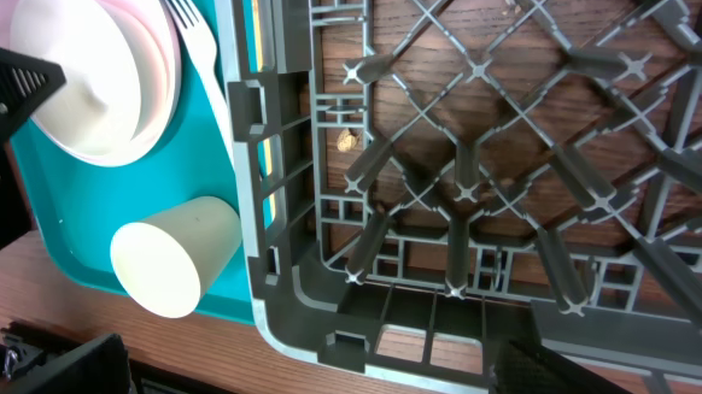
### On the screen, to get to the bowl at x=65, y=31, which vertical direction does the small white cup at x=173, y=250 need to take?
Options: down | up
up

### To avoid the fork at x=197, y=34, does the gripper go right or left?
Options: right | left
right

### To be placed on the small white cup at x=173, y=250, does the fork at x=197, y=34 have to go down or up in the frame?
Options: down | up
down

### Name the horizontal direction in the image that the bowl at x=65, y=31 should be moved to align with the gripper.
Options: left | right
right

### Could you check whether the small white cup at x=173, y=250 is right or left of the gripper in this image?
Options: left | right
left

